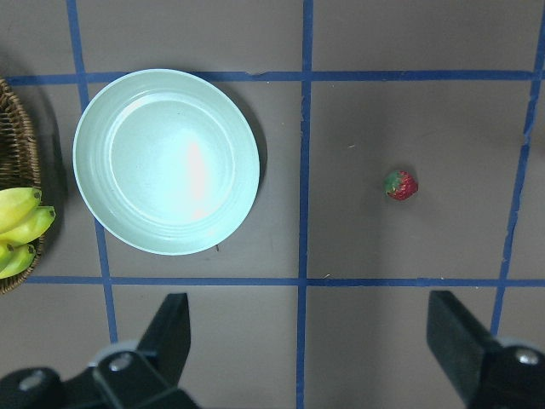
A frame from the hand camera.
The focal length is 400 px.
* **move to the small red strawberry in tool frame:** 109 mm to the right, 3 mm up, 267 mm forward.
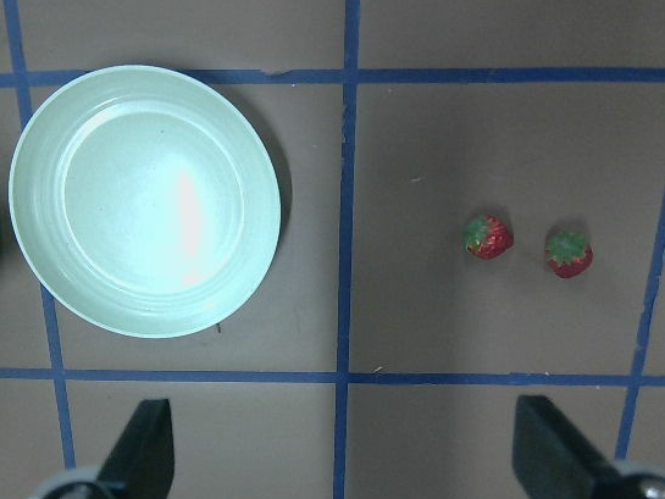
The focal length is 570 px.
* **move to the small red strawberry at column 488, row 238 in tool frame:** 116 mm to the right, 9 mm up, 257 mm forward.
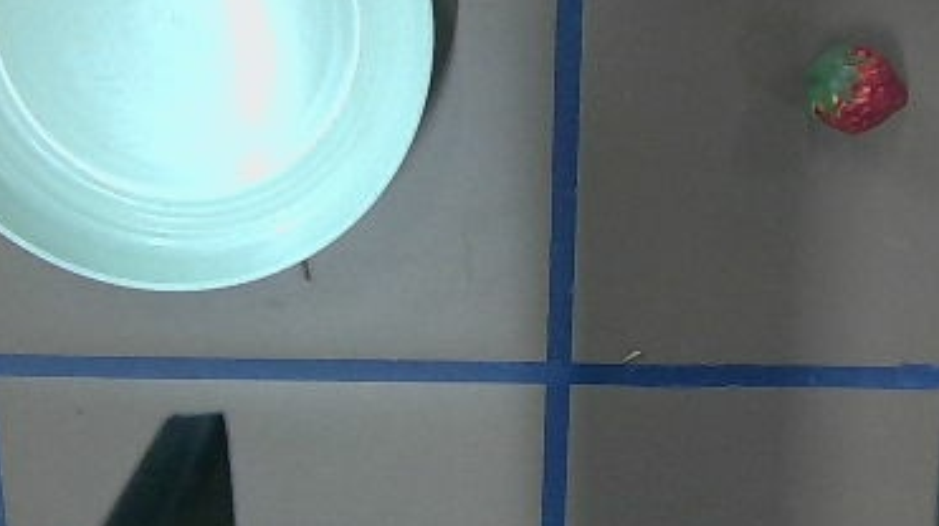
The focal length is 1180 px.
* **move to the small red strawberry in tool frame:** 106 mm to the right, 6 mm up, 266 mm forward.
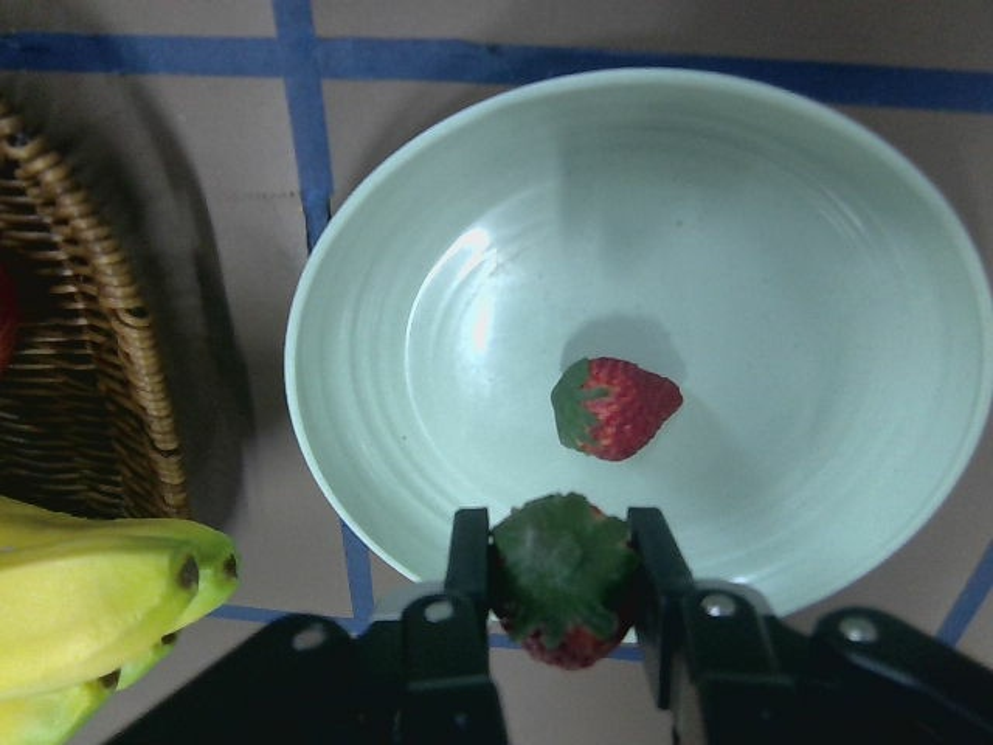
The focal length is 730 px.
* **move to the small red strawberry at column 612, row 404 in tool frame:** 16 mm to the right, 19 mm up, 51 mm forward.
